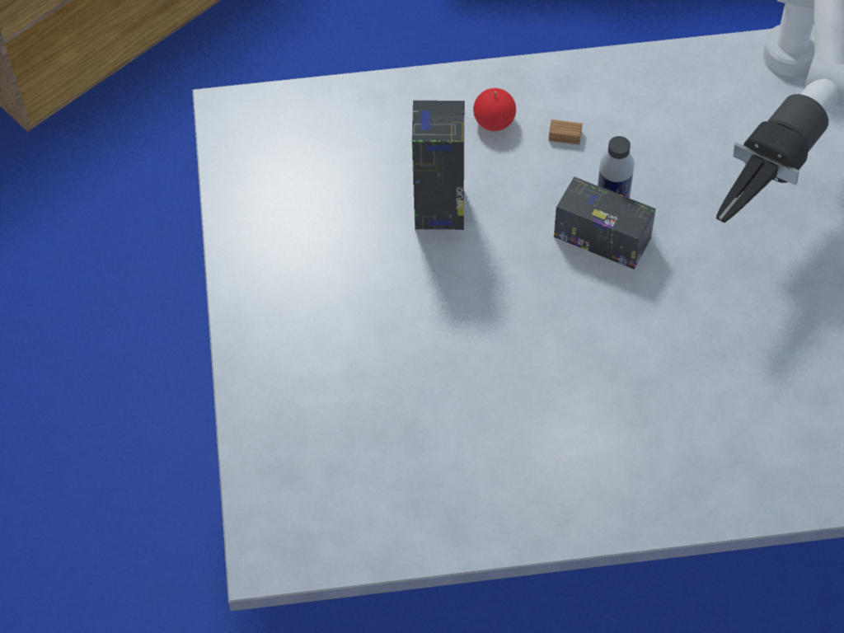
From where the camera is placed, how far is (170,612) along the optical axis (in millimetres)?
2946

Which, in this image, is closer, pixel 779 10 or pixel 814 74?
pixel 814 74

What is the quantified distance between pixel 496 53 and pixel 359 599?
1.207 m

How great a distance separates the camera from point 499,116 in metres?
2.556

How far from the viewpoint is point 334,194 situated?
8.343 ft

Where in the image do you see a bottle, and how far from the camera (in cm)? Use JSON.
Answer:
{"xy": [616, 166], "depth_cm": 243.1}

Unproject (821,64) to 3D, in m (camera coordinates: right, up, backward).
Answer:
(0.542, 0.342, -2.423)

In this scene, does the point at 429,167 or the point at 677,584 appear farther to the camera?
the point at 677,584

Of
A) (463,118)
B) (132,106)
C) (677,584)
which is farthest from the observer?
(132,106)

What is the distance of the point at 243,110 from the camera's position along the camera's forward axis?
8.620 ft

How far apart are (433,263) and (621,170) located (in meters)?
0.288

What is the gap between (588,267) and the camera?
2468 mm

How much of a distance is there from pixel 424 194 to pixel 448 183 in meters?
0.041

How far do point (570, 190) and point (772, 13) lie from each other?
1.360 metres

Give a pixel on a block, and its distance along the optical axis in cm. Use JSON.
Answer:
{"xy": [565, 132], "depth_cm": 257.1}

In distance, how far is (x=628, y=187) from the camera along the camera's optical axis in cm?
247.3

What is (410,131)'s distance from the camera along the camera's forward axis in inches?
102.43

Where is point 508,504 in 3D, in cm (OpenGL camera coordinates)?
(11.1, -24.0, -227.4)

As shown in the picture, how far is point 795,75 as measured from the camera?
8.659 feet
